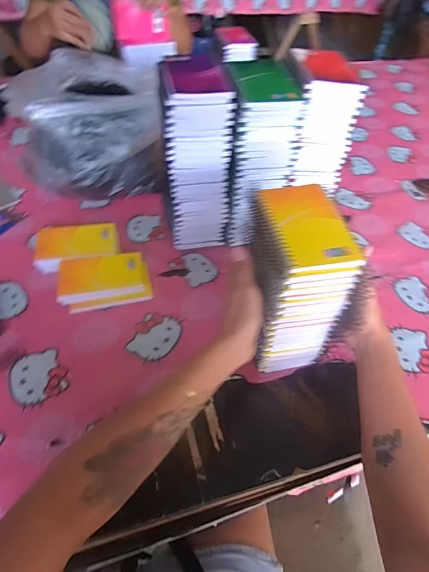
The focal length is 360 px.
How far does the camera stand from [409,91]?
4.020 feet

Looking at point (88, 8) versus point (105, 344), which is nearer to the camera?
point (105, 344)

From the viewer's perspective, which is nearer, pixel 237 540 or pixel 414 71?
pixel 237 540

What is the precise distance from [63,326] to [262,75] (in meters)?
0.478

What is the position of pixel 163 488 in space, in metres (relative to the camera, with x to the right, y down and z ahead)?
(-0.061, 0.243, 0.432)

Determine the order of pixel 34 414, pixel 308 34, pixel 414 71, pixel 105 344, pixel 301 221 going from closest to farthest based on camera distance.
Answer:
1. pixel 301 221
2. pixel 34 414
3. pixel 105 344
4. pixel 414 71
5. pixel 308 34

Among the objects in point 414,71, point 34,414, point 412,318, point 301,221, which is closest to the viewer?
point 301,221

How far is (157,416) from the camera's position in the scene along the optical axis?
1.173 feet

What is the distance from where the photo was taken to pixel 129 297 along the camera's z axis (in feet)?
1.975

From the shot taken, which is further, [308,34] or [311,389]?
[308,34]

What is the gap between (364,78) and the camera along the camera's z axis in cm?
126.4

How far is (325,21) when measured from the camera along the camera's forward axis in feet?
7.446

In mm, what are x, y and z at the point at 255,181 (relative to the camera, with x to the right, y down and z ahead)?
(67, -169, 584)

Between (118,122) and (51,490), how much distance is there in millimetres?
574

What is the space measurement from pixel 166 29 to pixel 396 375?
1.018m

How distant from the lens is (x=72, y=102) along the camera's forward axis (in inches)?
24.23

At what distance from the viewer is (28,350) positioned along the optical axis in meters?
0.538

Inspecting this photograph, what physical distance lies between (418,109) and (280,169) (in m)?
0.870

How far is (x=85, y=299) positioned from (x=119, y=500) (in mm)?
330

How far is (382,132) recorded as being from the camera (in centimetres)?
103.0

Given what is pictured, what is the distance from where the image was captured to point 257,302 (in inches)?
15.95

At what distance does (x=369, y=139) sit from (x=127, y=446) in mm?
1006

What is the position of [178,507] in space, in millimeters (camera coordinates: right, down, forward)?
(-42, 258, 420)
